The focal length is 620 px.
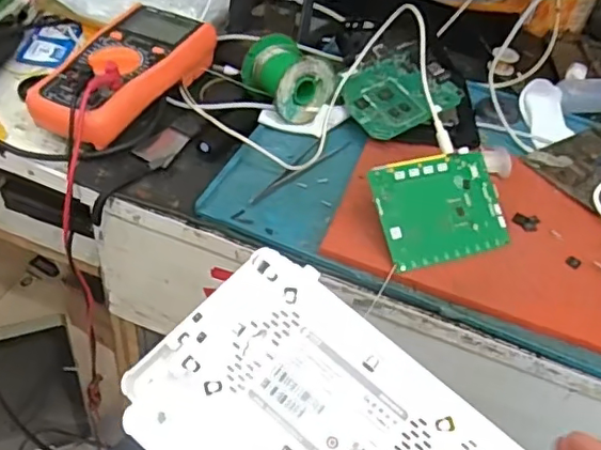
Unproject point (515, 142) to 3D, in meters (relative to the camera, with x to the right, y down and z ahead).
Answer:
(0.211, -0.081, 0.612)

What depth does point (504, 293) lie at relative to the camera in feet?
1.55

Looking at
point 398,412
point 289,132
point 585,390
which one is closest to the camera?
point 398,412

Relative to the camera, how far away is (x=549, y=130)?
63.0cm

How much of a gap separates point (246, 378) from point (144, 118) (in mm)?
344

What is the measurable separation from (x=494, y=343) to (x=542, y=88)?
317 millimetres

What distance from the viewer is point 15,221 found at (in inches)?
27.02

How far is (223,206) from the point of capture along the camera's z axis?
488 mm

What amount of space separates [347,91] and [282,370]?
37.7 centimetres

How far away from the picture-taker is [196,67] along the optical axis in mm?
598

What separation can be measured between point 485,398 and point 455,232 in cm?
14.9

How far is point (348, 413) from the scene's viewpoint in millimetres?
263

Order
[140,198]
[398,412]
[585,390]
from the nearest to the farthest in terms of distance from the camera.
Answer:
1. [398,412]
2. [585,390]
3. [140,198]

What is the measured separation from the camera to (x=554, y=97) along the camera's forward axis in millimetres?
646

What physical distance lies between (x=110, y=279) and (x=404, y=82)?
0.34 metres

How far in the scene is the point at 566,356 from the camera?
1.438 feet

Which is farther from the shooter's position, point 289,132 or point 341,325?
point 289,132

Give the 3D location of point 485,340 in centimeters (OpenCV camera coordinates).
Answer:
(13.6, 8.5, 45.4)

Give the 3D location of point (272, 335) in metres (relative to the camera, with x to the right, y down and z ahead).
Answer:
(-0.012, 0.049, 0.275)

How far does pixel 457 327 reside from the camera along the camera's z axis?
0.45m

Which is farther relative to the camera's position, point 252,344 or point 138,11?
point 138,11

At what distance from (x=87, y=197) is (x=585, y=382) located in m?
0.41

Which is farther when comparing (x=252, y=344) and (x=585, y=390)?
(x=585, y=390)
